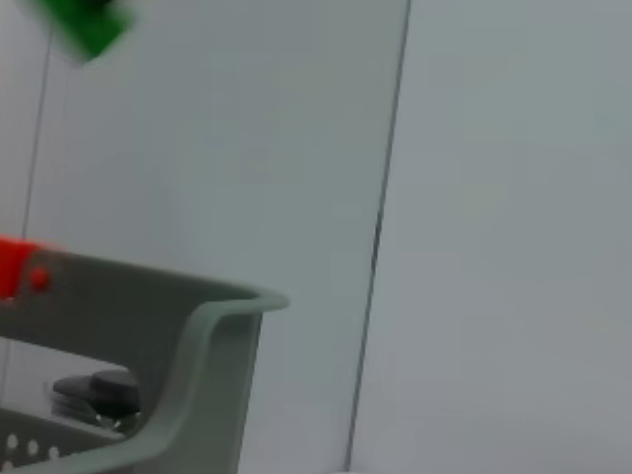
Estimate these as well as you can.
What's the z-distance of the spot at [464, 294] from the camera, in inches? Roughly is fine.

That's 38 inches.

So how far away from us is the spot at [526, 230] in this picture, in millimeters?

Maybe 936 millimeters.

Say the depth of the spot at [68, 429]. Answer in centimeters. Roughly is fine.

The camera is 47 centimeters from the spot at [68, 429].

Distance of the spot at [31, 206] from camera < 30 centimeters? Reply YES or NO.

NO.

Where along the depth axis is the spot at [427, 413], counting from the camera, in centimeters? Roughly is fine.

I'd estimate 97 centimeters.

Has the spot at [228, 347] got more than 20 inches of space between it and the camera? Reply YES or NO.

NO.

